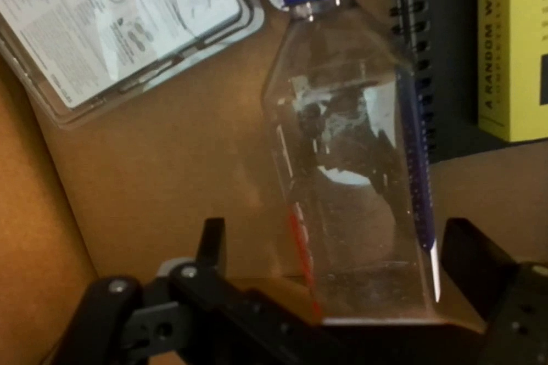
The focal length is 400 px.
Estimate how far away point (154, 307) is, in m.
0.110
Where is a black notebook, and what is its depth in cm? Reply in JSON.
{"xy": [436, 20], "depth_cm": 18.0}
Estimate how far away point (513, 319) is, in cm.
8.9
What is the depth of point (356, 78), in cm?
14.8
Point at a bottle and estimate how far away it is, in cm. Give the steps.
Pixel: (338, 97)
Endpoints: (278, 169), (423, 148)
Size in the image = √((423 - 278)² + (169 - 148)²) = 147 px
True size ≈ 6.1 cm
Depth = focal length × true size / size in the image = 400 × 6.1 / 147 = 16.6 cm
